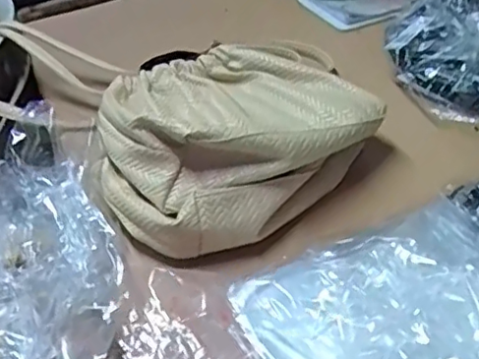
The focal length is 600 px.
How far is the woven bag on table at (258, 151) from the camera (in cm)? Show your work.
Endpoints: (96, 118), (384, 118)
Real span ≈ 31.0 cm
Span in pixels = 384 - 96 = 288 px
Distance from the camera = focal length * real span / span in pixels = 600 * 31.0 / 288 = 64.6 cm
